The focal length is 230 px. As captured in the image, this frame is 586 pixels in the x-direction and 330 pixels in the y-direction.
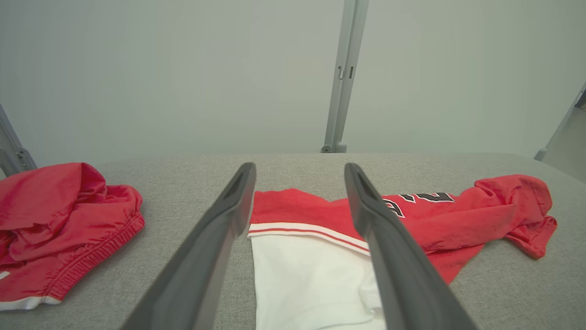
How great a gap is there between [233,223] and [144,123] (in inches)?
29.27

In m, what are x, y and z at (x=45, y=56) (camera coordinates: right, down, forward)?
(-0.648, -0.265, 0.546)

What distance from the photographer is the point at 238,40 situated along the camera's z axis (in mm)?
597

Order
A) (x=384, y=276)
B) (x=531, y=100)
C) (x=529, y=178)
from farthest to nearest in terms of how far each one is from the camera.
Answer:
1. (x=531, y=100)
2. (x=529, y=178)
3. (x=384, y=276)

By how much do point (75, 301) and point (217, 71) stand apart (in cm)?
57.4

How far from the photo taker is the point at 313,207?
27.5 centimetres

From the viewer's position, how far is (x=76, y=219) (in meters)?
0.223

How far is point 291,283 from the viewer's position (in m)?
0.203

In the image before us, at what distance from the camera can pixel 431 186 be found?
381 mm

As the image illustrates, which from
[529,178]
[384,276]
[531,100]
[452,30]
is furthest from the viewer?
[531,100]

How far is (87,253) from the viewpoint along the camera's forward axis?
0.669 ft

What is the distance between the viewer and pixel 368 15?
0.617 metres

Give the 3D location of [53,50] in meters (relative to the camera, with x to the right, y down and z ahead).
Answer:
(-0.620, -0.277, 0.544)

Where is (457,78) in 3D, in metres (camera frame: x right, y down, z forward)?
(0.553, -0.265, 0.737)

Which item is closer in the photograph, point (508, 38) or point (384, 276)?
point (384, 276)

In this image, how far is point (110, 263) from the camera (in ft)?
0.746

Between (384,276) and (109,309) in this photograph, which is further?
(109,309)

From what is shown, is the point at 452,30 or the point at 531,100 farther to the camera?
the point at 531,100

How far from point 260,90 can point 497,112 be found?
2.907 ft

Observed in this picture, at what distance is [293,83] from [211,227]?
2.128ft

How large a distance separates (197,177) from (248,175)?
0.306m

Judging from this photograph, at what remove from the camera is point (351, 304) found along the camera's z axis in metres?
0.185
